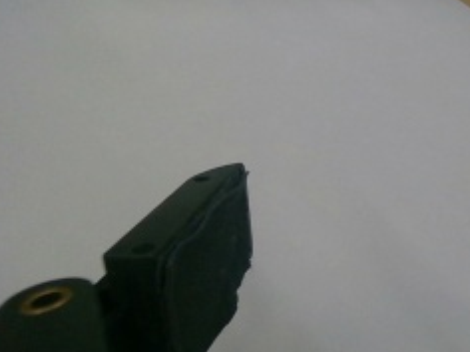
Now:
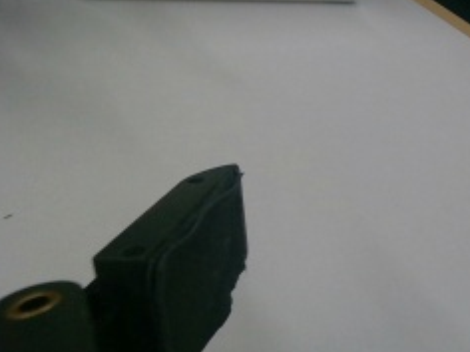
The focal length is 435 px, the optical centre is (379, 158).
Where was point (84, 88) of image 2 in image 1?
[43, 64]
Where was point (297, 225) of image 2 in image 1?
[286, 224]
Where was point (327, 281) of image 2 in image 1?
[320, 289]
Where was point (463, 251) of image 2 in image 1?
out of view
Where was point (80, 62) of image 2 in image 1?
[40, 34]
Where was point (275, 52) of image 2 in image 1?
[265, 25]
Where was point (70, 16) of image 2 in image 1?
out of view
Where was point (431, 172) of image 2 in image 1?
[435, 160]
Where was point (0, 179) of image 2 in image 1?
out of view
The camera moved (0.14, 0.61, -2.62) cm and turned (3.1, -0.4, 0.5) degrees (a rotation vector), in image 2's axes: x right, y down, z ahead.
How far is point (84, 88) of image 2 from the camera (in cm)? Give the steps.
Same point in image 1: (43, 64)
Lens distortion: small
Corrected for the turn = (43, 64) rotated by (-3.1, 0.4, -0.5) degrees = (50, 92)
Shift in x = 50 - 84 = -34 px
Pixels from centre = 50 - 379 = -329 px
Depth = (focal length · move right - pixels from centre · move ahead) / shift = (435 · 0.14 - (-329) · (-2.62)) / (-34) = (60.9 - 861.98) / (-34) = -801.08 / (-34) = 23.6 cm
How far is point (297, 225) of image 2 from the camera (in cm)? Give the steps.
Same point in image 1: (286, 224)
Lens distortion: small
Corrected for the turn = (286, 224) rotated by (-3.1, 0.4, -0.5) degrees = (289, 249)
Shift in y = 249 - 225 = 24 px
Pixels from centre = 249 - 158 = 91 px
Depth = (focal length · move down - pixels from centre · move ahead) / shift = (435 · 0.61 - 91 · (-2.62)) / 24 = (265.35 - (-238.42)) / 24 = 503.77 / 24 = 21.0 cm
